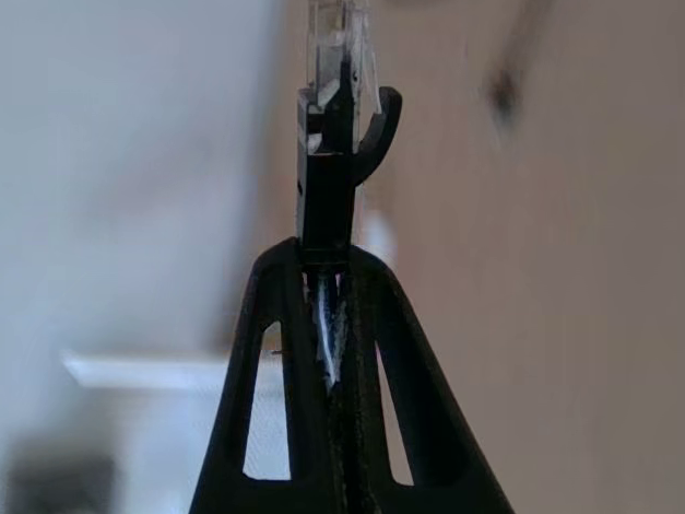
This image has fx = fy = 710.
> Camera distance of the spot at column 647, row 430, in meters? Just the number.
0.397
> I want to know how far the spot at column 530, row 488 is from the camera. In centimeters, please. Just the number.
42.9
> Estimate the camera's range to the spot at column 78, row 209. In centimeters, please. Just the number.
43.8
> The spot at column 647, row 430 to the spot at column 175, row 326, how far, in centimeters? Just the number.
31.1
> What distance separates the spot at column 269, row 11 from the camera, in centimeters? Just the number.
56.0
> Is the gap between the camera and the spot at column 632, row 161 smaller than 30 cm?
no
